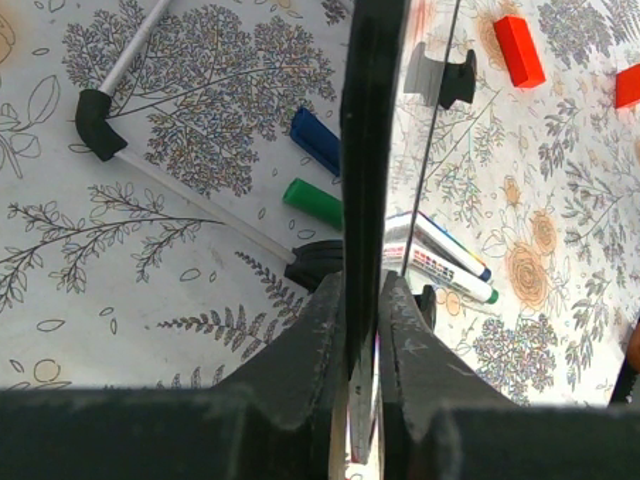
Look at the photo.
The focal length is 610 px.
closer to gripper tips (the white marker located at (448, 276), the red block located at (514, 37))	The white marker.
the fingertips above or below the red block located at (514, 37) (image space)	Below.
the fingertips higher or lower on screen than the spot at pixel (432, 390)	Higher.
